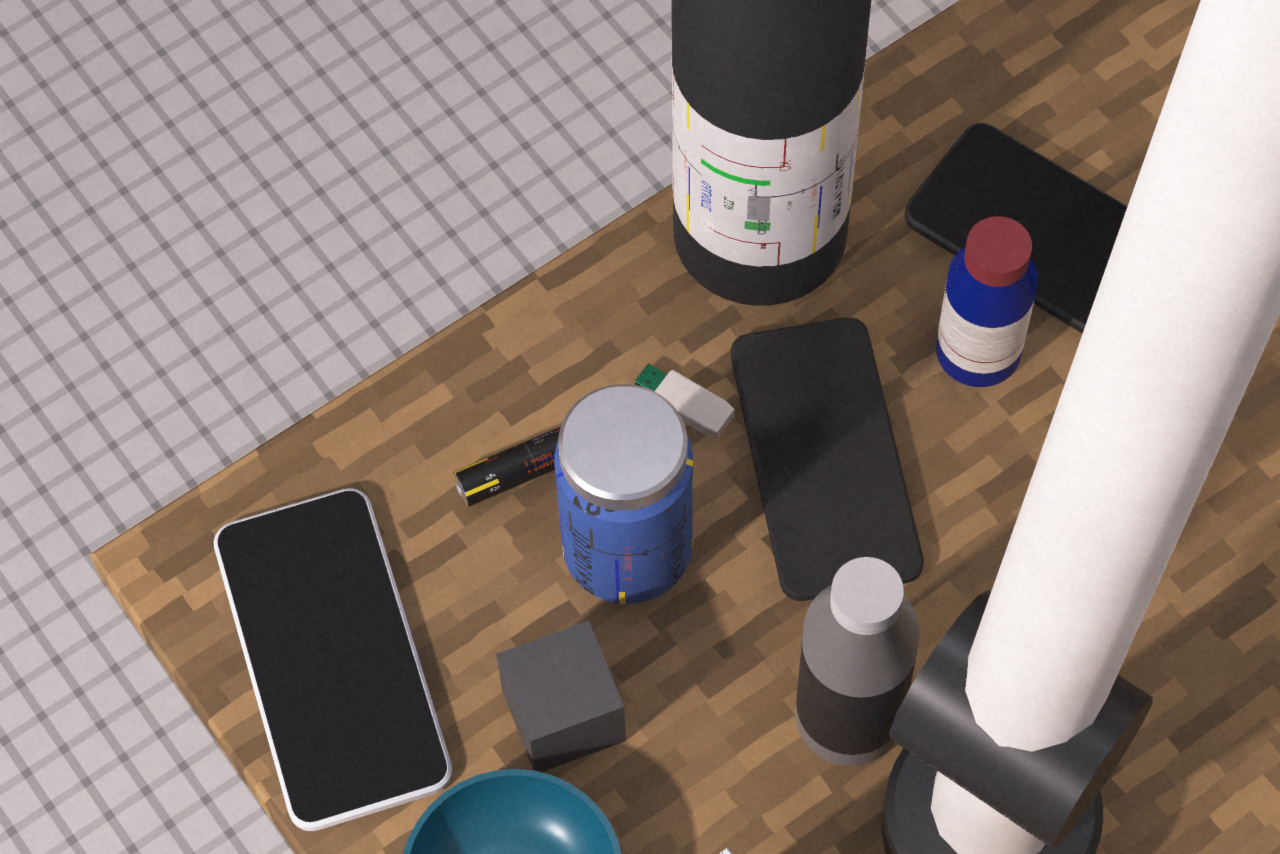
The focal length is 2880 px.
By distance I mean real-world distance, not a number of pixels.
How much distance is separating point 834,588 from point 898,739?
0.070 meters

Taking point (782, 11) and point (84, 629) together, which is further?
point (84, 629)

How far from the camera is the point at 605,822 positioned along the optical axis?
128.1cm

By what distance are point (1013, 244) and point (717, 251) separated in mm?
151

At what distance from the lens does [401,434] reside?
140.0cm

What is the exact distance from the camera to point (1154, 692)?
1.335m

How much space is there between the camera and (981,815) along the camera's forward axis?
3.973 feet

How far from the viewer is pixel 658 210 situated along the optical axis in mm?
1453

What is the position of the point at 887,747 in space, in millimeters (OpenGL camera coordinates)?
(113, -147, -1317)

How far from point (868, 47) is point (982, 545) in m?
1.290

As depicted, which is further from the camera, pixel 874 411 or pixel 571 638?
pixel 874 411

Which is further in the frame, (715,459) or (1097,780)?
(715,459)

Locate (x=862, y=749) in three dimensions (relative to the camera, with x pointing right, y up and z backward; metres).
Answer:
(0.101, -0.146, -1.302)

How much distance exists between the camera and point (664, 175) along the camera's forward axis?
2.539 metres

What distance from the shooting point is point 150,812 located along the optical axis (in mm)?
2285

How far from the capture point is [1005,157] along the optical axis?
1.455m

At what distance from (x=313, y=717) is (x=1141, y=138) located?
514 millimetres

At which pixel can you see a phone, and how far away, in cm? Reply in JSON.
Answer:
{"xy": [824, 453], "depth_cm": 138.3}
